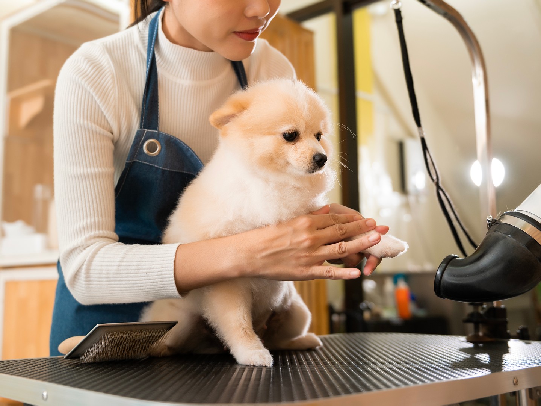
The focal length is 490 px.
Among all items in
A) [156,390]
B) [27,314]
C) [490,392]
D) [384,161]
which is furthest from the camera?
[384,161]

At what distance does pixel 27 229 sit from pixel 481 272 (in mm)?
2468

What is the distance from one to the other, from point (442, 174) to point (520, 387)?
252 centimetres

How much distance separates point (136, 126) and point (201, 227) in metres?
0.31

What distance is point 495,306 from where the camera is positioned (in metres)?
1.21

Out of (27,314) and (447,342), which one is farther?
(27,314)

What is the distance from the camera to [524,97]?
262 centimetres

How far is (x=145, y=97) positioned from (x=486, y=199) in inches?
34.5

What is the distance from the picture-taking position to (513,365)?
79 cm

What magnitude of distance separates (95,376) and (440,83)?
2784mm

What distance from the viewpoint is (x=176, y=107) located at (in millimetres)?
1118

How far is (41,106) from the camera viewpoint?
8.87ft

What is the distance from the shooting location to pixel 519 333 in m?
1.29

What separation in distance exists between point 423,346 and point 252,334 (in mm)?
427

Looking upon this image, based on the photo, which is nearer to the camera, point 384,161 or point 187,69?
point 187,69

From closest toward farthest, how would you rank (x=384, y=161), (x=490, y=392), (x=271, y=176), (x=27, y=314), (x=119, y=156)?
(x=490, y=392), (x=271, y=176), (x=119, y=156), (x=27, y=314), (x=384, y=161)

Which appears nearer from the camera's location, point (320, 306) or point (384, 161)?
point (320, 306)

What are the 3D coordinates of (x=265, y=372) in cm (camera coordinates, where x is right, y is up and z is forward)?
(-1, -25, 74)

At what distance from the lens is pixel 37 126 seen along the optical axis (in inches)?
107

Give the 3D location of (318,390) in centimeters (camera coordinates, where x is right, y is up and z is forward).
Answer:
(6, -22, 59)

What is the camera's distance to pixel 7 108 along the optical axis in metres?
2.66

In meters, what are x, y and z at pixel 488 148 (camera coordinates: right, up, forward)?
(0.55, 0.14, 1.27)

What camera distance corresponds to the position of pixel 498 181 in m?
2.49
